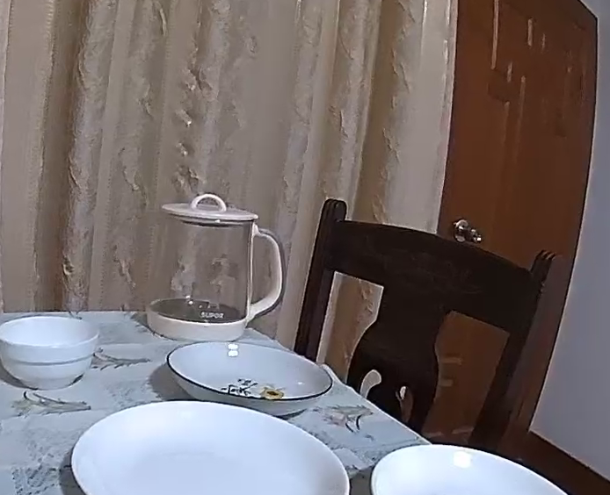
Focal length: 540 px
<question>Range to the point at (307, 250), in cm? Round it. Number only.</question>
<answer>129</answer>
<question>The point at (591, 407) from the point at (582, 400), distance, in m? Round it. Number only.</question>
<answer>0.06</answer>
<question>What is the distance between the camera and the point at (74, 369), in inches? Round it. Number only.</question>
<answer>20</answer>
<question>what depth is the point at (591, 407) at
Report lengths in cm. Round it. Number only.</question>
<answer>206</answer>
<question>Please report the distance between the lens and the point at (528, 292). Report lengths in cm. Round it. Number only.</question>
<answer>66</answer>
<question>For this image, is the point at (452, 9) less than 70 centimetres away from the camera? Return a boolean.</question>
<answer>False</answer>
